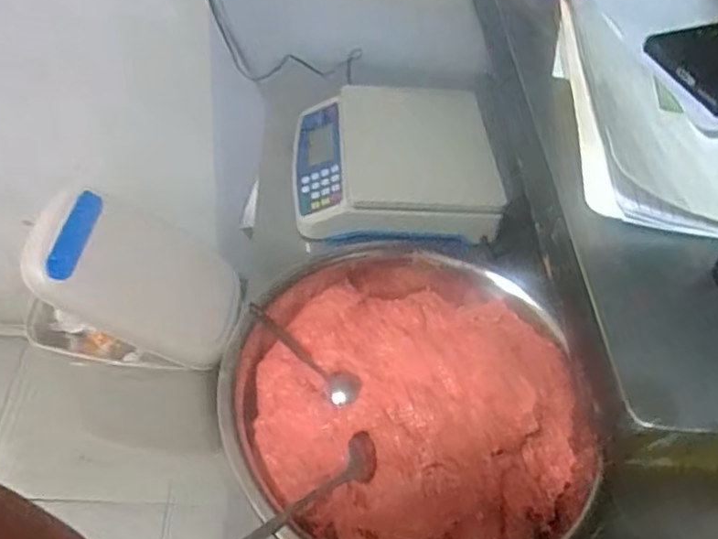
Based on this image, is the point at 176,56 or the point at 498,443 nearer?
the point at 498,443

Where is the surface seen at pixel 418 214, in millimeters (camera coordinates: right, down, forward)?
(65, -61, 704)

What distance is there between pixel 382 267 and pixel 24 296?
1.033 metres

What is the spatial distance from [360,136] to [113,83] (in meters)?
0.448

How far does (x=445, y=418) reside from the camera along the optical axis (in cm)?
43.8

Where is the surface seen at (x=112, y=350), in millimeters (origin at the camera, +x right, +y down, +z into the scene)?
(-453, 150, 1134)

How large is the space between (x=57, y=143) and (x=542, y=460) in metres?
0.979

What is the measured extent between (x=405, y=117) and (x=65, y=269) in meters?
0.532

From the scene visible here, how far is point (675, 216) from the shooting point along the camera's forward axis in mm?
350

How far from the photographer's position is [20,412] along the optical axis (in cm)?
131.3

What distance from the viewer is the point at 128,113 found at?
3.465 ft

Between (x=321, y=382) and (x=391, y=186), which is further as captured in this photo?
(x=391, y=186)

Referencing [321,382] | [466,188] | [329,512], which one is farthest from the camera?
[466,188]

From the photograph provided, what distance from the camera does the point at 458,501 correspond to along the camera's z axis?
1.373 feet

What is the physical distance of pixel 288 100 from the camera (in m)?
0.936

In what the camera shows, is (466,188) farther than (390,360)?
Yes

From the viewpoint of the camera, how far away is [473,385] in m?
0.465

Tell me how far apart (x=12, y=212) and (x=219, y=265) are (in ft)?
1.565

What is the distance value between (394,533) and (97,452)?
109.9 centimetres

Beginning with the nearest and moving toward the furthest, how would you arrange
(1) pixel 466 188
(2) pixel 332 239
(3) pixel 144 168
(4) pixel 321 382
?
(4) pixel 321 382
(2) pixel 332 239
(1) pixel 466 188
(3) pixel 144 168

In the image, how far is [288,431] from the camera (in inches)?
18.32

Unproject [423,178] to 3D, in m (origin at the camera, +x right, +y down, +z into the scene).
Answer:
(0.089, -0.125, 0.877)

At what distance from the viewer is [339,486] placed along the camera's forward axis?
43.4 cm
